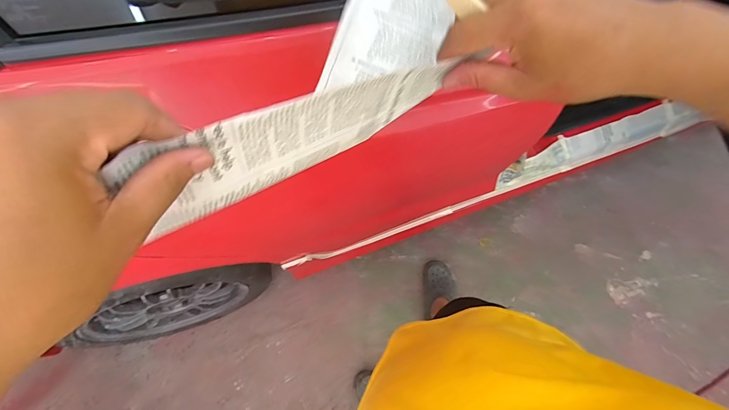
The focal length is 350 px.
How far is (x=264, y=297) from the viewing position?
135.8cm

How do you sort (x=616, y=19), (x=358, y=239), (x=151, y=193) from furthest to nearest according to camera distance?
(x=358, y=239) > (x=616, y=19) > (x=151, y=193)

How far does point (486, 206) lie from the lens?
4.804 feet

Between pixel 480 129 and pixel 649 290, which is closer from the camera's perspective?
pixel 480 129

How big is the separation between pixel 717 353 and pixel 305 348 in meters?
1.525

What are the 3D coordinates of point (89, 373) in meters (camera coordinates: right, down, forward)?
(-0.989, 0.605, 1.262)

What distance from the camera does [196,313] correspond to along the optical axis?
116.5 centimetres

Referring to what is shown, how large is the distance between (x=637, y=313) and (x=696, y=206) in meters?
0.520

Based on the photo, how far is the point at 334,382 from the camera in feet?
4.087

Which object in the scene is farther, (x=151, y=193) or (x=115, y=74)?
(x=115, y=74)

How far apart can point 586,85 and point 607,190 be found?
151.9cm

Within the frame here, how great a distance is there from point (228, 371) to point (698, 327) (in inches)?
69.13

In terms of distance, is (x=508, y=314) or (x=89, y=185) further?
(x=508, y=314)

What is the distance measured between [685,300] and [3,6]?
1990 mm

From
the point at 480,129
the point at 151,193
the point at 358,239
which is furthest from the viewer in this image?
the point at 358,239

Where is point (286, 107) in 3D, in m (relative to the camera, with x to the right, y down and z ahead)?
(-0.047, -0.059, 0.212)

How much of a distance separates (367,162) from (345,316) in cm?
60.5

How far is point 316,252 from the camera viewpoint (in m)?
1.092

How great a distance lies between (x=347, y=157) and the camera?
109.7cm

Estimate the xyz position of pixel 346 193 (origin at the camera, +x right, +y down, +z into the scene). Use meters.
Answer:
(-0.058, -0.035, 1.125)

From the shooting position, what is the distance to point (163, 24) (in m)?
0.438

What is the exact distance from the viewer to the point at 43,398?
122.3 cm

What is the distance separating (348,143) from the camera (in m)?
0.288
